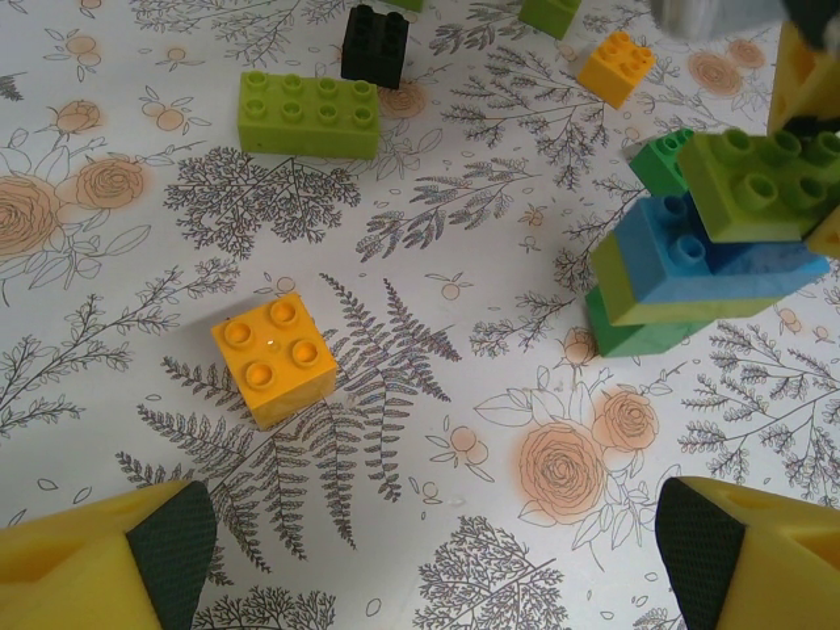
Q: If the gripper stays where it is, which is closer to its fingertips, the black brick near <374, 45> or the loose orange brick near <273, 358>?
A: the loose orange brick
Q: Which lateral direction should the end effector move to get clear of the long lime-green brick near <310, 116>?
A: right
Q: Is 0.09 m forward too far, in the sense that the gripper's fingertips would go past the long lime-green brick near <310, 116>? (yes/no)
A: no
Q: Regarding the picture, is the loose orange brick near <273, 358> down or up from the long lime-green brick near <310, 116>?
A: down
